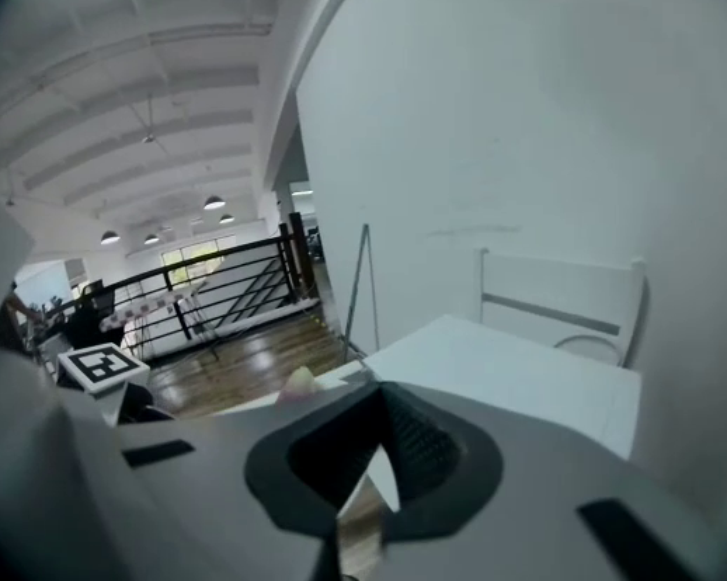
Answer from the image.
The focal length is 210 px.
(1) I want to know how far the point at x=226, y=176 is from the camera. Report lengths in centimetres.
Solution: about 432.2 cm
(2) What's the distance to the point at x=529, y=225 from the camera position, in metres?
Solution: about 0.343 m
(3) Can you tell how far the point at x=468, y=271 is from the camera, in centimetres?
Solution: about 52.1 cm
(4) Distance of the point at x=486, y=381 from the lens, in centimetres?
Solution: about 29.8 cm
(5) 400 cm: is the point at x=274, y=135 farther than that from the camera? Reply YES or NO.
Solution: NO
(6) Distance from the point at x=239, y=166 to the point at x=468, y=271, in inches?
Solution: about 227.9 in
